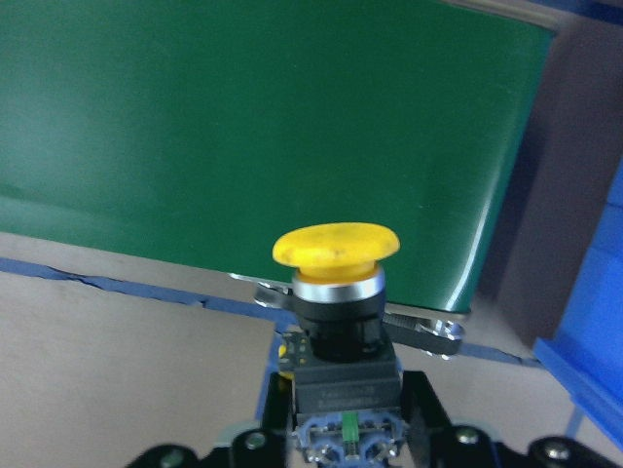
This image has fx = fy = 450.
The actual length of the yellow-capped button at 332,253 is close to 4.3 cm.
